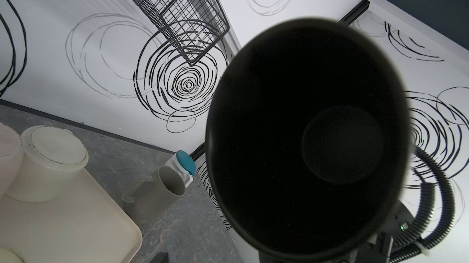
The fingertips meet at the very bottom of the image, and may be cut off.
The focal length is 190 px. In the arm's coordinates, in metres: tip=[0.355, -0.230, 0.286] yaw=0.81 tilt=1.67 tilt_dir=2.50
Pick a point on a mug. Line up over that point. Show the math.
Mug: pixel (149, 197)
Spot straight below the gripper: (229, 261)
Error right in the picture ~ -0.014 m
Error up in the picture ~ 0.273 m
Picture right, in the arm's axes = (cos(yaw), sin(yaw)) = (cos(0.81), sin(0.81)) = (0.689, 0.724)
Picture up, in the arm's axes = (-sin(yaw), cos(yaw)) = (-0.724, 0.689)
Move = error right * picture right + error up * picture up = -0.014 * (0.689, 0.724) + 0.273 * (-0.724, 0.689) = (-0.207, 0.178) m
New position = tip + move = (0.355, -0.230) + (-0.207, 0.178) = (0.148, -0.052) m
Distance to move = sqrt((-0.207)**2 + 0.178**2) = 0.273 m
Already lined up (within 0.02 m)? 0.273 >= 0.02, so no
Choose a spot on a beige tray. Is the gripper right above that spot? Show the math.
Beige tray: pixel (75, 237)
Spot straight below the gripper: (229, 261)
Error right in the picture ~ -0.059 m
Error up in the picture ~ 0.177 m
Picture right, in the arm's axes = (cos(yaw), sin(yaw)) = (cos(0.81), sin(0.81)) = (0.689, 0.724)
Picture up, in the arm's axes = (-sin(yaw), cos(yaw)) = (-0.724, 0.689)
Move = error right * picture right + error up * picture up = -0.059 * (0.689, 0.724) + 0.177 * (-0.724, 0.689) = (-0.169, 0.079) m
New position = tip + move = (0.355, -0.230) + (-0.169, 0.079) = (0.186, -0.151) m
Distance to move = sqrt((-0.169)**2 + 0.079**2) = 0.187 m
Lined up (within 0.02 m)? 0.187 >= 0.02, so no
